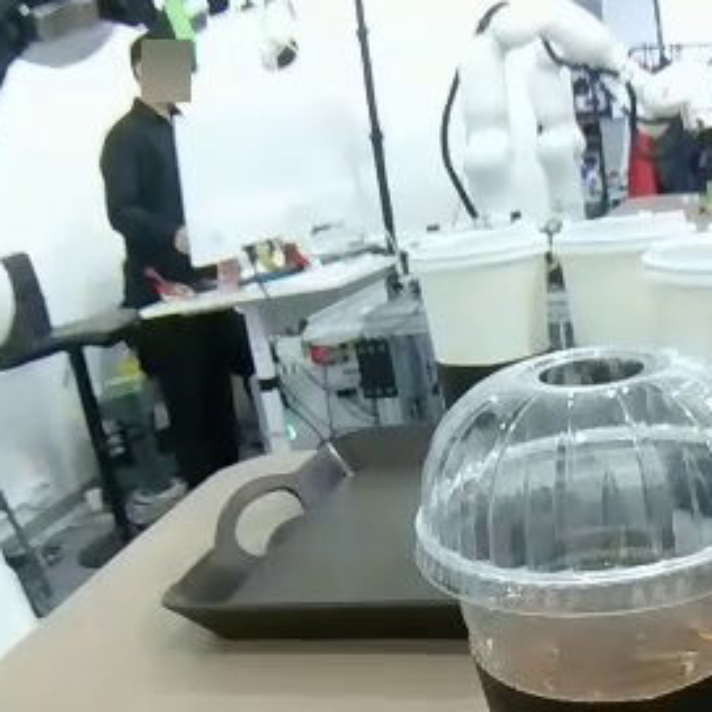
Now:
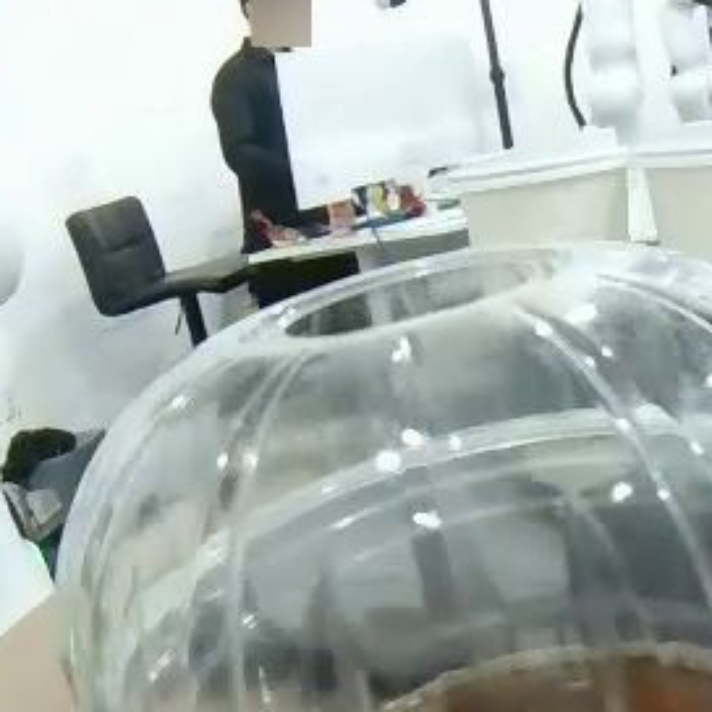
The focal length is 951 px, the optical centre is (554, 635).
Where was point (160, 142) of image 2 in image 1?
[47, 198]
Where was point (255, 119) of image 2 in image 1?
[139, 178]
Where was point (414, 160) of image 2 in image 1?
[299, 219]
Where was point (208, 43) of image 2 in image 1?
[93, 100]
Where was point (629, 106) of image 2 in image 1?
[501, 165]
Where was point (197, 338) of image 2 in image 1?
[88, 393]
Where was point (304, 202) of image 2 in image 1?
[198, 260]
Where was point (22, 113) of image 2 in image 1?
out of view
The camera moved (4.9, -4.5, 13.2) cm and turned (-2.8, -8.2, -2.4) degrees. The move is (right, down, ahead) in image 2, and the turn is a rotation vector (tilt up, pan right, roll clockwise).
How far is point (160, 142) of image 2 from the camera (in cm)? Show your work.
Same point in image 1: (47, 198)
Lens distortion: too large to triangulate
Depth by eye ≈ 280.9 cm
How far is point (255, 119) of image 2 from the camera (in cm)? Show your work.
Same point in image 1: (139, 178)
Lens distortion: too large to triangulate
Depth by eye ≈ 224.1 cm
